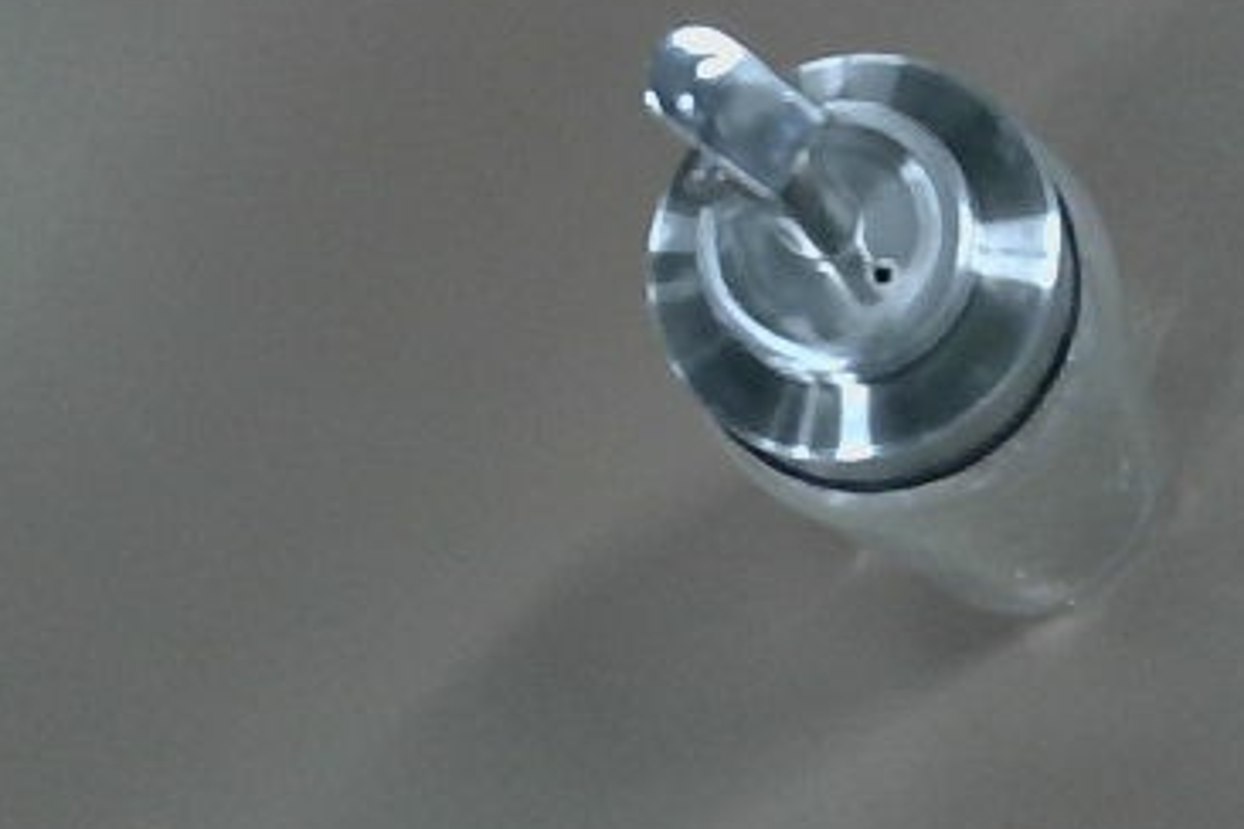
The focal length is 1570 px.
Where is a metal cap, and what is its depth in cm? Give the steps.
Location: (861, 263)
Endpoints: (861, 56), (861, 487)
Span in the image = 487 - 56 = 431 px
Actual span ≈ 5.3 cm
Depth = focal length × actual span / span in the image = 1570 × 5.3 / 431 = 19.3 cm
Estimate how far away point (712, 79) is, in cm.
14.9
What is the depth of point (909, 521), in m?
0.210
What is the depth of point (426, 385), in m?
0.389
